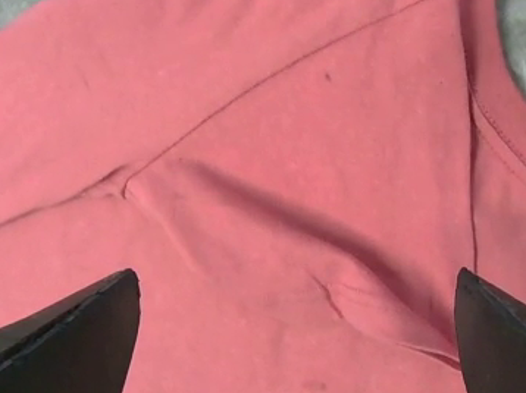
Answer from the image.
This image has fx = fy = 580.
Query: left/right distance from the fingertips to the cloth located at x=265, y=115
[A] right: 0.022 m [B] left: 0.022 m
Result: B
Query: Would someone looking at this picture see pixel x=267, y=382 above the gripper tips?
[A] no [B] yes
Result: A
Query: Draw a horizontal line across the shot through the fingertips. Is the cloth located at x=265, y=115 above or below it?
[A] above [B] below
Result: A
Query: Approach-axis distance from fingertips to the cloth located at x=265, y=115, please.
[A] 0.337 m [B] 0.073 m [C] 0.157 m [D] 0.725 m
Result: C
